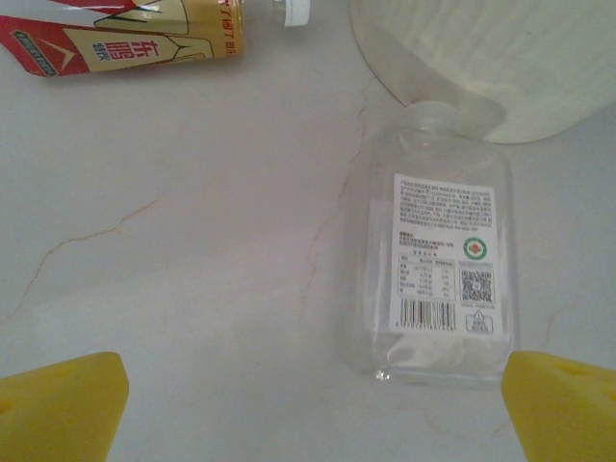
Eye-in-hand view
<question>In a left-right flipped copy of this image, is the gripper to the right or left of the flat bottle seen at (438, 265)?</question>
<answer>Right</answer>
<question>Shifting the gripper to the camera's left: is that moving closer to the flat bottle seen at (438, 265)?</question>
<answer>No</answer>
